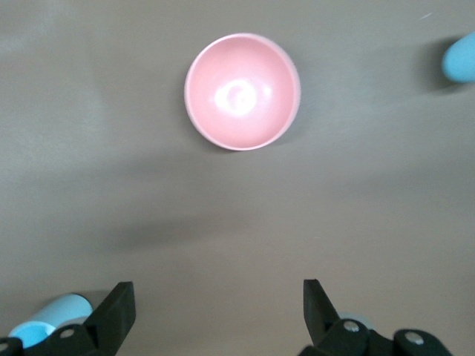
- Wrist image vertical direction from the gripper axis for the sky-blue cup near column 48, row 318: Down
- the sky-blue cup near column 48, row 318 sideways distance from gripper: 233 mm left
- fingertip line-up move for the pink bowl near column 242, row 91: 17 mm right, then 150 mm up
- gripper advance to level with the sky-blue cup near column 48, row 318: 190 mm
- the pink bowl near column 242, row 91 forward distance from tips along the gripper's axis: 236 mm
